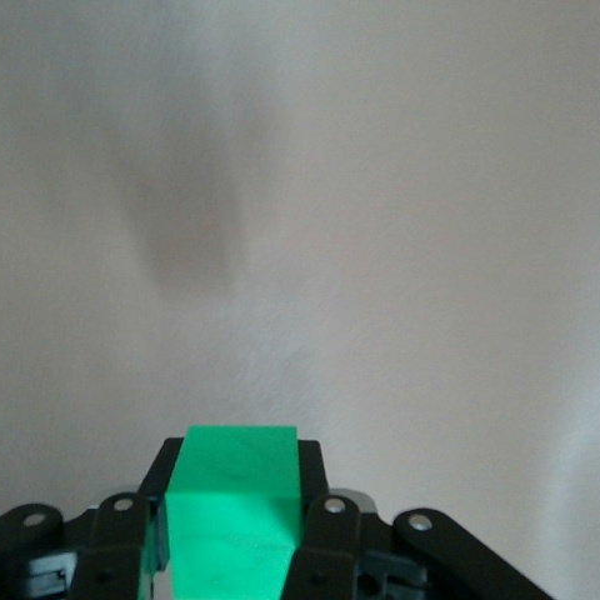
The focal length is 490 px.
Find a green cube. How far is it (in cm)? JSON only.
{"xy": [234, 496], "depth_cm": 12.2}
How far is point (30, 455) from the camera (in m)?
0.265
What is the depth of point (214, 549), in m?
0.125
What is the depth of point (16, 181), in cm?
22.2
